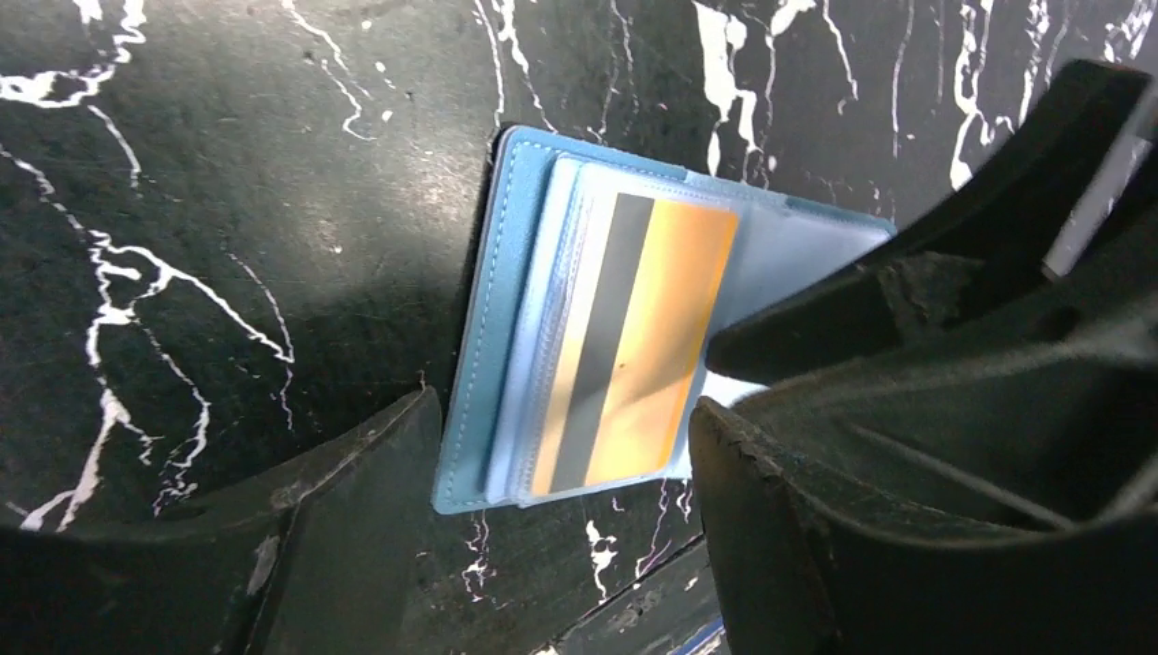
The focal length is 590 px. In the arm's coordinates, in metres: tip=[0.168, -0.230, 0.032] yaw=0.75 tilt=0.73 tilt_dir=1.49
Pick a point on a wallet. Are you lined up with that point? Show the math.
Wallet: at (641, 251)
Spot straight below the gripper: (543, 390)
Offset right in the picture: about 0.028 m
Offset up in the picture: about 0.034 m
Picture right, in the arm's axes = (cos(yaw), sin(yaw)) = (cos(0.75), sin(0.75)) = (0.732, 0.682)
Picture up, in the arm's axes = (-sin(yaw), cos(yaw)) = (-0.682, 0.732)
Move = offset right * picture right + offset up * picture up = 0.028 * (0.732, 0.682) + 0.034 * (-0.682, 0.732) = (-0.003, 0.044) m
Goal = tip + move = (0.168, -0.230) + (-0.003, 0.044) = (0.165, -0.186) m
Length of the move = sqrt((-0.003)^2 + 0.044^2) = 0.044 m
Lined up (within 0.02 m)? 0.044 >= 0.02, so no
